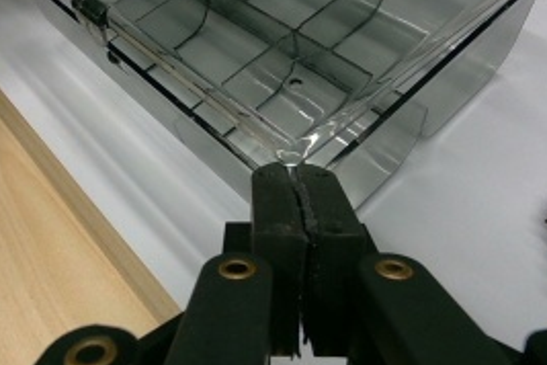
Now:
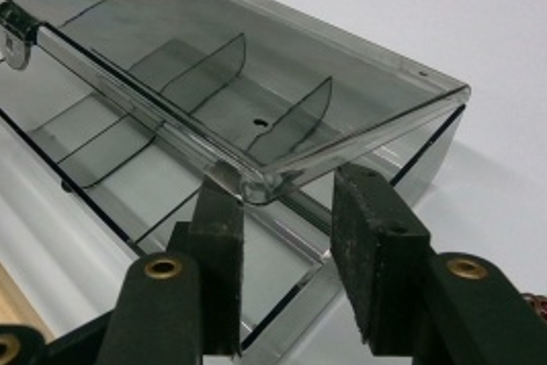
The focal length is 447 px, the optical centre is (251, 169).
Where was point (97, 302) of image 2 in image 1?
[142, 183]
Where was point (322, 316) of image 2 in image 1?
[374, 199]
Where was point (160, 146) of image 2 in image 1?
[205, 39]
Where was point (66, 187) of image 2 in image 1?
[112, 57]
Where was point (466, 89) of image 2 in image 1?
out of view
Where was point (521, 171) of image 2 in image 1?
out of view
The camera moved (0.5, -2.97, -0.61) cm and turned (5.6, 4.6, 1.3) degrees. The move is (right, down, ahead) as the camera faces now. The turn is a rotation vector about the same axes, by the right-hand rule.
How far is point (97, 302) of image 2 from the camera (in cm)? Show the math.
In image 1: (142, 183)
Lens distortion: small
Corrected for the turn = (142, 183) rotated by (-5.6, -4.6, -1.3) degrees = (103, 231)
Shift in y = 231 - 302 = -71 px
Pixels from centre = 231 - 169 = 62 px
Depth = (focal length * move down - pixels from centre * move ahead) / shift = (447 * (-2.97) - 62 * (-0.61)) / (-71) = (-1327.59 - (-37.82)) / (-71) = -1289.77 / (-71) = 18.2 cm
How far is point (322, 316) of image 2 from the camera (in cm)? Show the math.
In image 1: (374, 199)
Lens distortion: small
Corrected for the turn = (374, 199) rotated by (-5.6, -4.6, -1.3) degrees = (338, 240)
Shift in y = 240 - 316 = -76 px
Pixels from centre = 240 - 169 = 71 px
Depth = (focal length * move down - pixels from centre * move ahead) / shift = (447 * (-2.97) - 71 * (-0.61)) / (-76) = (-1327.59 - (-43.31)) / (-76) = -1284.28 / (-76) = 16.9 cm
